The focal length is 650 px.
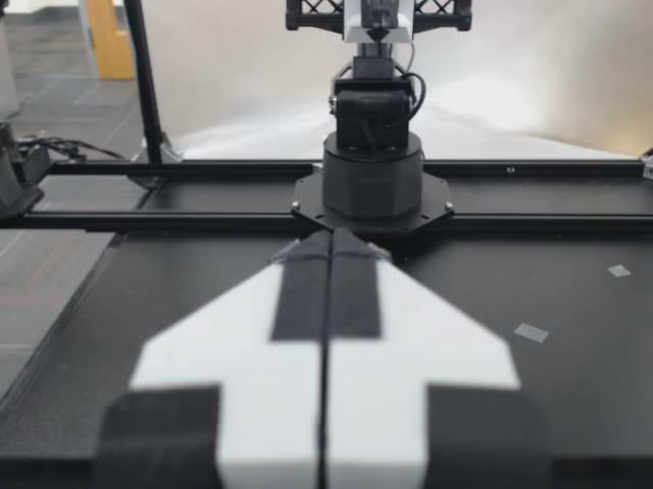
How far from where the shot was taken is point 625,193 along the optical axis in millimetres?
916

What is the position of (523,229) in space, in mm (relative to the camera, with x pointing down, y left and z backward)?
(-30, -252, -816)

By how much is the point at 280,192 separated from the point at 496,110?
14.58 inches

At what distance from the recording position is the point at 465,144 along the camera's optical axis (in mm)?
1047

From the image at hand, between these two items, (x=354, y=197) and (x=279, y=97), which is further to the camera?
(x=279, y=97)

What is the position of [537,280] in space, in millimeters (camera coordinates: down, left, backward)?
(30, -236, -717)

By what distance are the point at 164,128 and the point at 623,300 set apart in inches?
27.60

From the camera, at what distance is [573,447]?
502 millimetres

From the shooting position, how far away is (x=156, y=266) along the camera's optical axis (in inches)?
30.28

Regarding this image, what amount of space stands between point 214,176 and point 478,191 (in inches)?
15.66

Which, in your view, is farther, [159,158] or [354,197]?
[159,158]

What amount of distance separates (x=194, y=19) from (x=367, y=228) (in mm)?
426

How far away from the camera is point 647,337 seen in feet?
2.043

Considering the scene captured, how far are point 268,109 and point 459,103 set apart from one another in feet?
0.990

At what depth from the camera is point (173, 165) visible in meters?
1.013

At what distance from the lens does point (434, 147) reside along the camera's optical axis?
1.054 meters

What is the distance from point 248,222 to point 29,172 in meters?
0.351

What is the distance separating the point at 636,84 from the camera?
962mm

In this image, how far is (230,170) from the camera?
3.314ft

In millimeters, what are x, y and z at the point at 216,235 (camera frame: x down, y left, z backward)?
(-23, 137, -834)

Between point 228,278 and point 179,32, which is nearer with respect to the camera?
point 228,278
